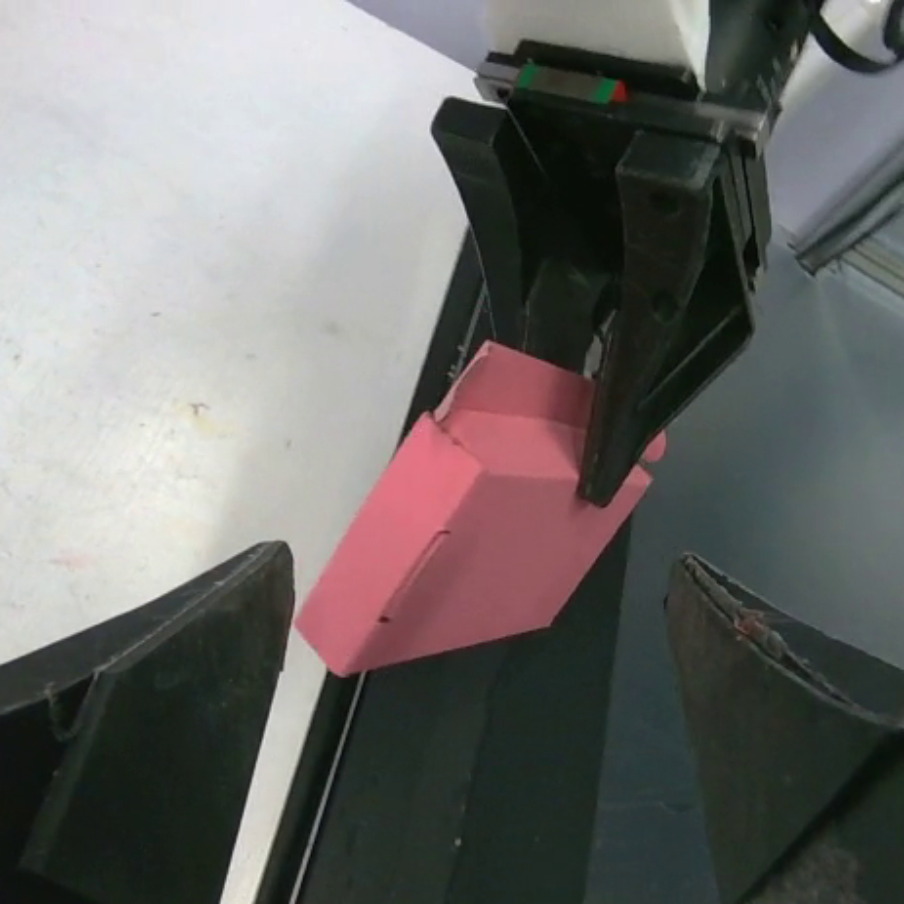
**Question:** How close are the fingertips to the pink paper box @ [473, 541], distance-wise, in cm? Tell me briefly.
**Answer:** The Euclidean distance from the gripper fingertips to the pink paper box @ [473, 541] is 7.5 centimeters.

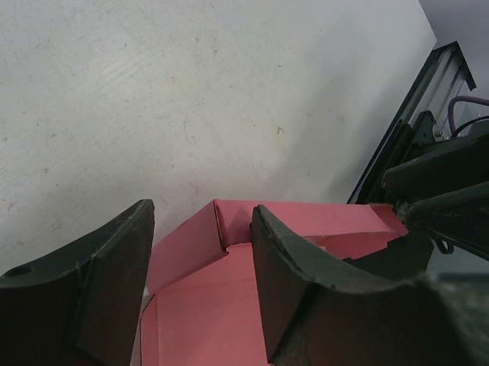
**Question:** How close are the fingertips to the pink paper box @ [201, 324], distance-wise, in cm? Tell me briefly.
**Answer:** The Euclidean distance from the gripper fingertips to the pink paper box @ [201, 324] is 10.9 centimeters.

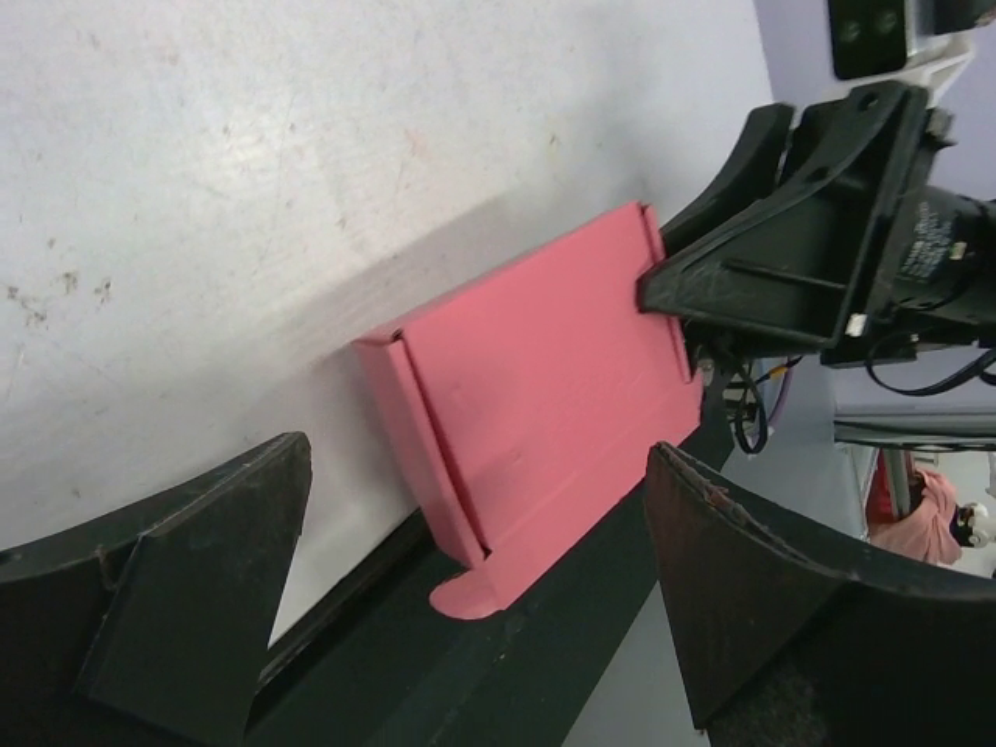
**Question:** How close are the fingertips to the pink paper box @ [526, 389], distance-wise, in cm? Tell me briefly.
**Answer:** The Euclidean distance from the gripper fingertips to the pink paper box @ [526, 389] is 5.6 centimeters.

